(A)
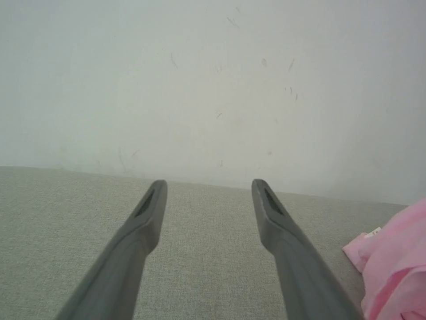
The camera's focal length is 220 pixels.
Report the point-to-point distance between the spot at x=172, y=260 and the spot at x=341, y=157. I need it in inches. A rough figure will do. ~22 in
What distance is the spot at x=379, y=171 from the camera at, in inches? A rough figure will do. ~25 in
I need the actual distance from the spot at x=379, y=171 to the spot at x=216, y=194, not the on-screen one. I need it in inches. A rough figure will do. ~21 in
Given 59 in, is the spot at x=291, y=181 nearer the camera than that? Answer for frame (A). Yes
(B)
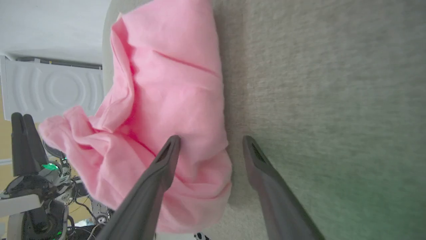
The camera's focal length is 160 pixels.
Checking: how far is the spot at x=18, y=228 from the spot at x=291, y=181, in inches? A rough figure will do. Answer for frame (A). ~23 in
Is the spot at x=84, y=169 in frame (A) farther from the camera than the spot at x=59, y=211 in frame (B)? Yes
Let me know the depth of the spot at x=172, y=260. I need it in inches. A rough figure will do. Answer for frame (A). ~10 in
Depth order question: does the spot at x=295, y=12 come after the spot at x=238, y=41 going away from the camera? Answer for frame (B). No
